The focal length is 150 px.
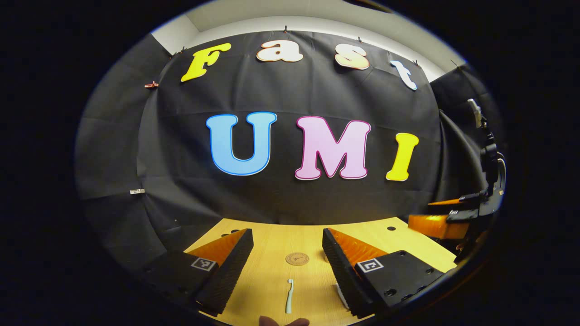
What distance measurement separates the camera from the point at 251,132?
597 millimetres

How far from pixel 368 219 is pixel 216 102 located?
1.093m

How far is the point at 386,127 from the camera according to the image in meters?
0.600

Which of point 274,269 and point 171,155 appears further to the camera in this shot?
point 171,155

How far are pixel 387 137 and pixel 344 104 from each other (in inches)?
11.59

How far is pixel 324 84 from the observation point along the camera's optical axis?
57.1cm

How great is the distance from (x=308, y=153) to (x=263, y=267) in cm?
55.9

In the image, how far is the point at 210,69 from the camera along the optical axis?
0.536 m

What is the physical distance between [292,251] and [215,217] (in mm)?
487

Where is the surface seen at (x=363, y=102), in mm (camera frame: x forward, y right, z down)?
(585, 367, -360)

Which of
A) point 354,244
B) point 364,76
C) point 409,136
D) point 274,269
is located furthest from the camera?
point 409,136

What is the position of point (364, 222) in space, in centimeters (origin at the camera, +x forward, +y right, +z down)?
(74.4, 45.7, 39.2)

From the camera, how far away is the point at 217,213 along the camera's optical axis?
0.719m

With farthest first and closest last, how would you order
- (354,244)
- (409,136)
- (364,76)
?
1. (409,136)
2. (364,76)
3. (354,244)

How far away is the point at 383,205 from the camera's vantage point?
69.6 cm

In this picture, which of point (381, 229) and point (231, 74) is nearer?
point (231, 74)

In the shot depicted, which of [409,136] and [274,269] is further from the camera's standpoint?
[409,136]

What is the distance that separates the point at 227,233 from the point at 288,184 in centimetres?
42.2

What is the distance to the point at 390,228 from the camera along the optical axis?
2.105 ft

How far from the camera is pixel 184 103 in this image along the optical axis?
0.559m

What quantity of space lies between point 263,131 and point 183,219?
27.90 inches

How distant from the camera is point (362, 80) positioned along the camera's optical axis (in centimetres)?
55.4

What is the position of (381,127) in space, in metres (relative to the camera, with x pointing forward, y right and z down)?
(0.606, 0.469, -0.226)
